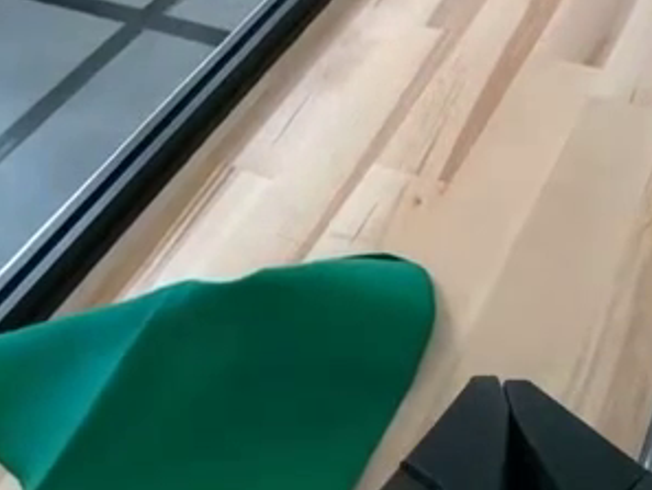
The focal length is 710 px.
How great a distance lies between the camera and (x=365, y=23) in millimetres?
456

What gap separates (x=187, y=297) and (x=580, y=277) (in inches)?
6.53

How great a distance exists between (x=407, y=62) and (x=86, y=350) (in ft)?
0.806

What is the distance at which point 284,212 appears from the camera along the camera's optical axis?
366mm

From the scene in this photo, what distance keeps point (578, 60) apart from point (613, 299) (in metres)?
0.168

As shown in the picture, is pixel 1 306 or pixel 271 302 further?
pixel 1 306

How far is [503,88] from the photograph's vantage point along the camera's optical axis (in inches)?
15.47

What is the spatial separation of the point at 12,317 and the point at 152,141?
117 mm

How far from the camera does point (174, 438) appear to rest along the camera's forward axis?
26.2 centimetres

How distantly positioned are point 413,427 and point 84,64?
206.7cm

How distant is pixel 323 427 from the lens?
0.276 meters

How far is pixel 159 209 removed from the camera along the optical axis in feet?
1.260

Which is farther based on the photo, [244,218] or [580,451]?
[244,218]

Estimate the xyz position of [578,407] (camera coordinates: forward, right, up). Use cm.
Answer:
(26.5, 9.9, -6.4)

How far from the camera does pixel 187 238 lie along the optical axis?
368 millimetres

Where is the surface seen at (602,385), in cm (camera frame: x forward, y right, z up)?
(26.8, 11.0, -5.6)

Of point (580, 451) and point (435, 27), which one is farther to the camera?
point (435, 27)

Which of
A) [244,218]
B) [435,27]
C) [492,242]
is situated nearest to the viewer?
[492,242]

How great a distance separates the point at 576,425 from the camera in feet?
0.270

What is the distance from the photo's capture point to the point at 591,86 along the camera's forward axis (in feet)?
1.250

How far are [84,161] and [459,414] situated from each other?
73.95 inches

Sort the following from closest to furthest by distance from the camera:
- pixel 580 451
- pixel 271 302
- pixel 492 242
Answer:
pixel 580 451 < pixel 271 302 < pixel 492 242

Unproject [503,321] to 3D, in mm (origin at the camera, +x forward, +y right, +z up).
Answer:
(297, 77, -33)
